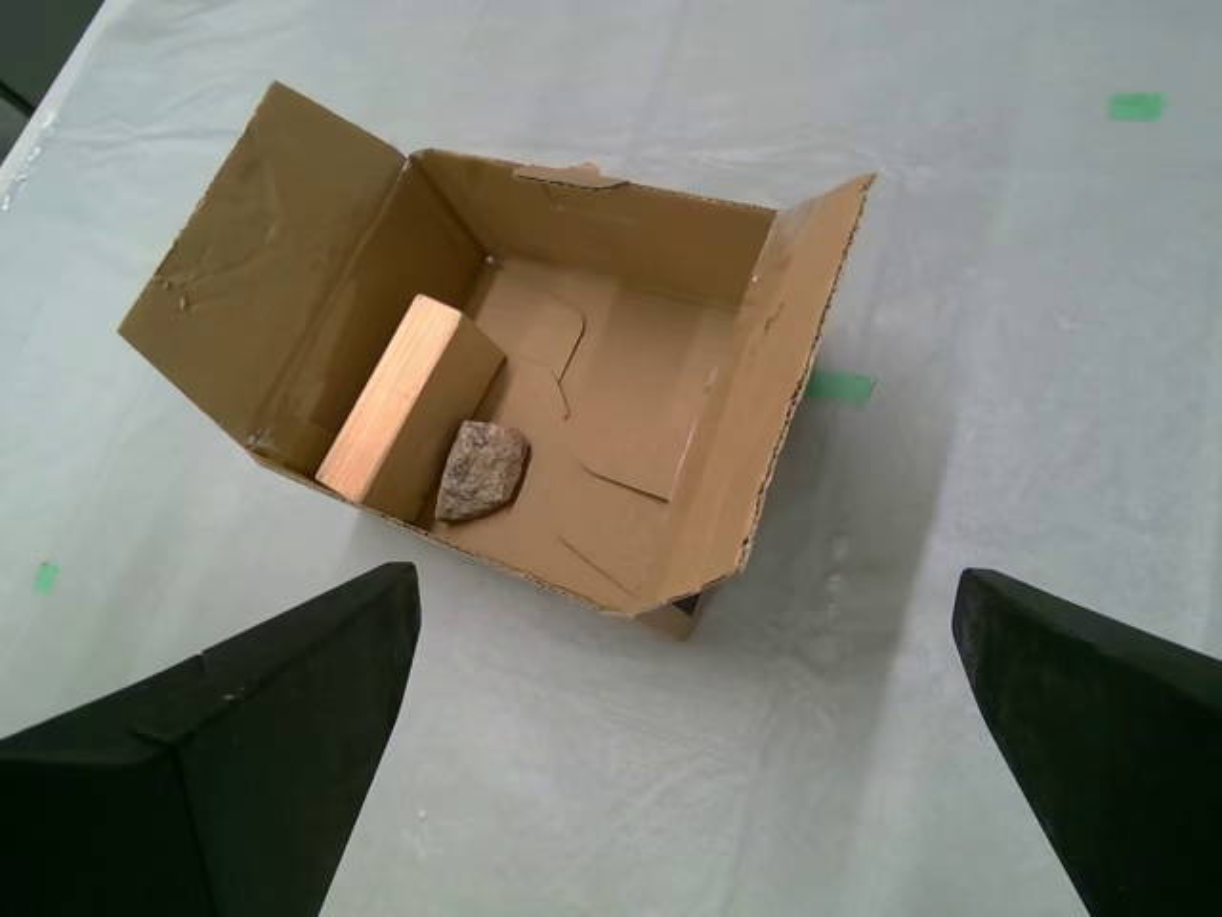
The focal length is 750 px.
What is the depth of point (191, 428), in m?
0.551
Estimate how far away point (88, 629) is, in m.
0.514
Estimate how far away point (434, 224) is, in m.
0.464
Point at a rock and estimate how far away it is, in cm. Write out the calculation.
Pixel: (489, 453)
Edges: (467, 519), (498, 426)
Size in the image = √((498 - 467)² + (519 - 426)²) = 98 px
Actual size ≈ 5.8 cm
Depth = focal length × actual size / size in the image = 750 × 5.8 / 98 = 44.4 cm
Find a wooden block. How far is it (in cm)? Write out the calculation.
Pixel: (440, 363)
Edges: (362, 504), (466, 317)
Size in the image = √((466 - 362)² + (504 - 317)²) = 214 px
Actual size ≈ 12.2 cm
Depth = focal length × actual size / size in the image = 750 × 12.2 / 214 = 42.8 cm
